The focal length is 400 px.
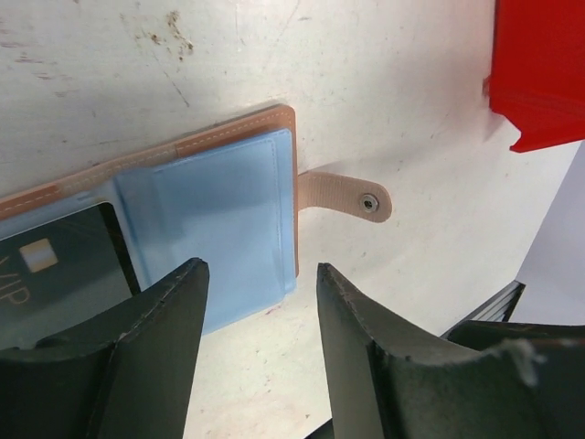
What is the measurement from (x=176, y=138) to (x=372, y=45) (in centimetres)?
11.3

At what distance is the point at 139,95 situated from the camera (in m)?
0.136

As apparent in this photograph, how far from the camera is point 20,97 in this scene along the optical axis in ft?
0.369

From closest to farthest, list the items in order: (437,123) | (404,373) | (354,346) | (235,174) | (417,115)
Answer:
(404,373) < (354,346) < (235,174) < (417,115) < (437,123)

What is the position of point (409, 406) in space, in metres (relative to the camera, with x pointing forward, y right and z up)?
(0.052, 0.015, -0.025)

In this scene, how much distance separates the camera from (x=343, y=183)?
0.674 feet

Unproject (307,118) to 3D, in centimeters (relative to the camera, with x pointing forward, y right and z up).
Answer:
(19.3, 0.7, 4.9)

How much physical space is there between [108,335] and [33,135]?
7.9cm

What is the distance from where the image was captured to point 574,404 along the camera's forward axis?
0.099ft

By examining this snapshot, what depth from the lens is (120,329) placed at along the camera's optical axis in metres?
0.079

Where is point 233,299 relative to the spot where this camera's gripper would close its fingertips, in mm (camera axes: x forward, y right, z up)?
(49, -18, -22)

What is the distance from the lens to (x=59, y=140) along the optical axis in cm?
12.5

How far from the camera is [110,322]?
0.084 metres

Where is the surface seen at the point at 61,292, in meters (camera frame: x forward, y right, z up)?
(0.138, -0.083, -0.026)

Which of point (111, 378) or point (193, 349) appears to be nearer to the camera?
point (111, 378)

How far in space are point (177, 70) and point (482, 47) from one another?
0.221 m

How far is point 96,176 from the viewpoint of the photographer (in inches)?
5.33

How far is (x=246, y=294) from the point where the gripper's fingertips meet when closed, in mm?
58

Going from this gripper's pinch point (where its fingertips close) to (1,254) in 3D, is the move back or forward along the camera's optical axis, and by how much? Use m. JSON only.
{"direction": "back", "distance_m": 0.029}

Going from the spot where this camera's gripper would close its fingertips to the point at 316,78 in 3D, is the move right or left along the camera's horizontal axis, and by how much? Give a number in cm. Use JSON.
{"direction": "right", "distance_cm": 2.3}

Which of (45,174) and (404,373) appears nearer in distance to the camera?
(404,373)

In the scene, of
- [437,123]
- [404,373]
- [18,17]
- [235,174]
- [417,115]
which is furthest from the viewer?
[437,123]

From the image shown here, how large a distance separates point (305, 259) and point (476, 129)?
18.4cm

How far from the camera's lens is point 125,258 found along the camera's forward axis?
15.0 centimetres

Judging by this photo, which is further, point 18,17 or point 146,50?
point 146,50

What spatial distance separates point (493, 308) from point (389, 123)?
537mm

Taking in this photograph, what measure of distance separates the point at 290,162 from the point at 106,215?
0.083m
